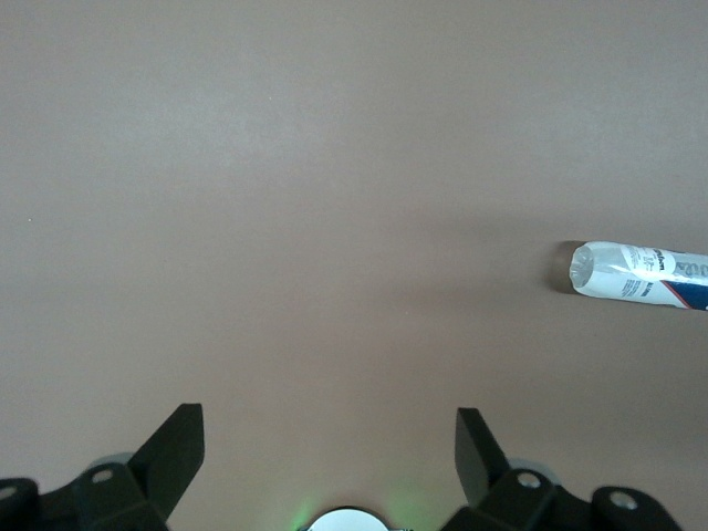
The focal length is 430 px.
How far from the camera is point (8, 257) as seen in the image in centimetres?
61.6

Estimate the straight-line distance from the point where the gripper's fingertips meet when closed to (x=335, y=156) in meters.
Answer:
0.469

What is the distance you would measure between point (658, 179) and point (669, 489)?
1.650 ft

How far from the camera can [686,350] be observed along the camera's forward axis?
0.639m

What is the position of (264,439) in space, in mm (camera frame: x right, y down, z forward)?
(-147, 270, 680)

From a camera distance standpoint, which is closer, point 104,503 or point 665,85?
point 104,503

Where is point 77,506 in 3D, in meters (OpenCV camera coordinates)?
(-0.063, 0.053, 0.095)

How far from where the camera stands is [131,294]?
2.060ft

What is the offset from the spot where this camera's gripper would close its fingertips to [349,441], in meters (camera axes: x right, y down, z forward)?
(-0.003, 0.211, 0.515)

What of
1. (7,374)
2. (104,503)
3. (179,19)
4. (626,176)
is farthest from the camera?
(7,374)

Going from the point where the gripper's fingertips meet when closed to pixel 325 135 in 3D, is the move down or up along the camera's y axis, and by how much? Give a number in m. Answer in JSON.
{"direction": "up", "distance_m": 0.243}

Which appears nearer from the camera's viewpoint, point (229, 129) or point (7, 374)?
point (229, 129)

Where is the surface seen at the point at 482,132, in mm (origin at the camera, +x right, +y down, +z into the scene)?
(167, -184, 571)

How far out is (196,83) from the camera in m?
0.560

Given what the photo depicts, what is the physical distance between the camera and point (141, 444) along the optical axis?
68.4 centimetres

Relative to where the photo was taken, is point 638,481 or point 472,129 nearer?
point 472,129

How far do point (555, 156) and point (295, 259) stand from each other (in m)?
0.384

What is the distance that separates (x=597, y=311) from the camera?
0.627 metres

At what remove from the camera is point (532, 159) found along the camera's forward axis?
578 millimetres

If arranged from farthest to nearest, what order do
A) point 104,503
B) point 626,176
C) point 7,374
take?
1. point 7,374
2. point 626,176
3. point 104,503

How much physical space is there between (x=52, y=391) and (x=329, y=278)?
1.551 ft

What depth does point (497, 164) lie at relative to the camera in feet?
1.903

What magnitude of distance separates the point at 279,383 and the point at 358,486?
22.1cm

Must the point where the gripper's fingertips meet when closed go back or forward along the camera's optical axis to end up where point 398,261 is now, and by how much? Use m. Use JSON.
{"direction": "forward", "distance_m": 0.448}

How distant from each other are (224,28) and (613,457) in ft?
2.801

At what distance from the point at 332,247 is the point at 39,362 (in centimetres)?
48.9

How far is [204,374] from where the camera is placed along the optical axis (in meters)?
0.656
